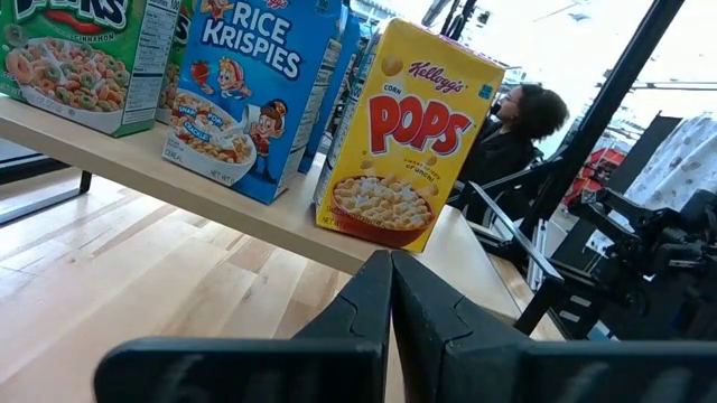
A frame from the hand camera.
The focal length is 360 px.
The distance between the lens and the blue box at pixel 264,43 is 7.7 in.
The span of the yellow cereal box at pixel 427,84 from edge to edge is 3.0 in.
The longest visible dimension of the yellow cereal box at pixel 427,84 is 4.8 in.
